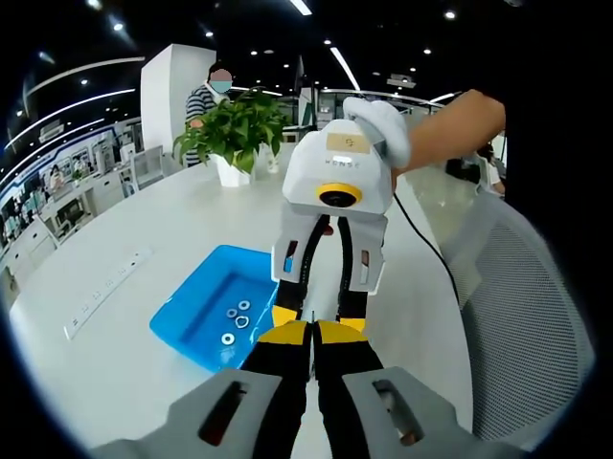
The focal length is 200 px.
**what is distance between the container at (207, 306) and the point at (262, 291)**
about 84mm

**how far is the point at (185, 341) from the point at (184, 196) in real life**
about 575mm

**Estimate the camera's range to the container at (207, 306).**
about 237mm

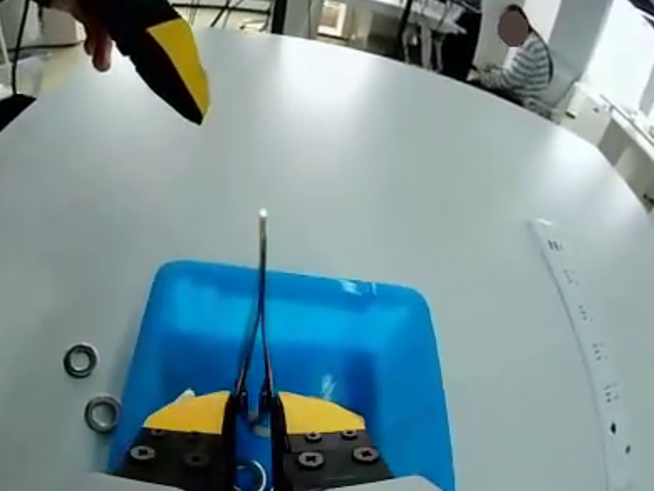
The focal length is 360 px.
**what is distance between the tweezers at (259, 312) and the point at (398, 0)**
about 2429mm

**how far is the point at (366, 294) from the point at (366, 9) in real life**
about 2093mm

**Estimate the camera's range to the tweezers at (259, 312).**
about 160mm

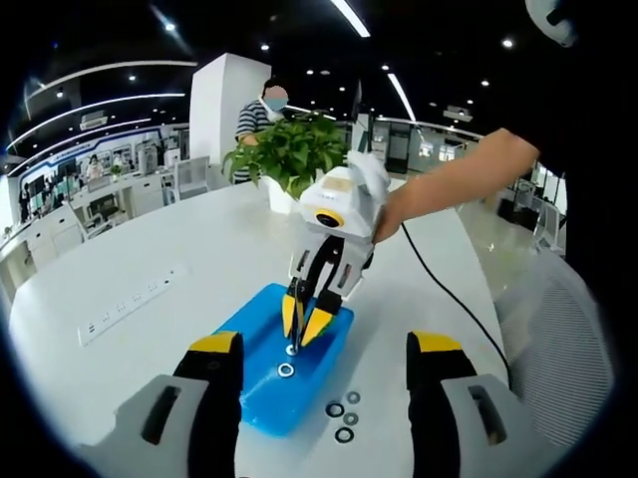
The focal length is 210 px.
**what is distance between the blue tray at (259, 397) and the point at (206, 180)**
about 2571mm

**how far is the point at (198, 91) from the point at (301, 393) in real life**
about 3991mm

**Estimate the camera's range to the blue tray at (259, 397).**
about 169mm

